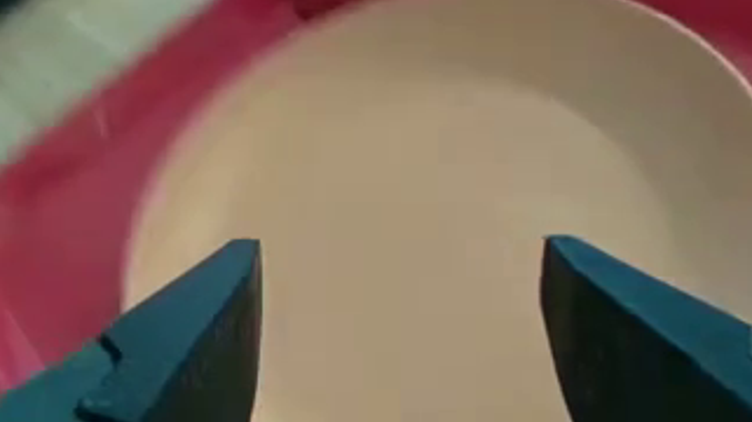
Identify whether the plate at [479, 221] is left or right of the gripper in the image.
Right!

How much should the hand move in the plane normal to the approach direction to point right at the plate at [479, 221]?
4.7 cm to the right, then 8.6 cm down.

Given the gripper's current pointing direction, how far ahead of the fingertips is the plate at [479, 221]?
18.7 cm.

